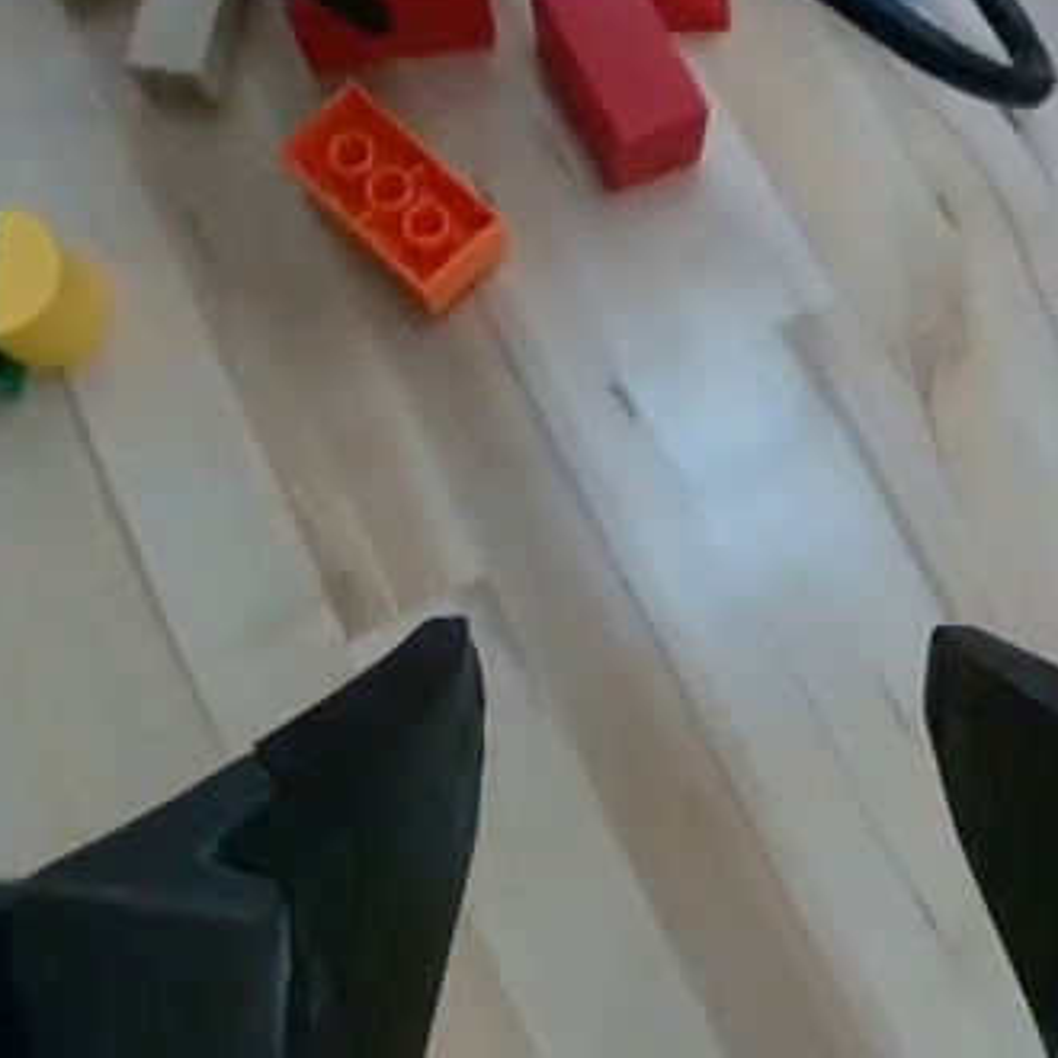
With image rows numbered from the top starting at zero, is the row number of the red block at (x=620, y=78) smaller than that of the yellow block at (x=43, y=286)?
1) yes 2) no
1
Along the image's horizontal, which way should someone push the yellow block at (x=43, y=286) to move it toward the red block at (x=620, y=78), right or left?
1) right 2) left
1
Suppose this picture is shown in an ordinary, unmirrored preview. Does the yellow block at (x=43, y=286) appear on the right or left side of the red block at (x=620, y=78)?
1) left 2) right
1
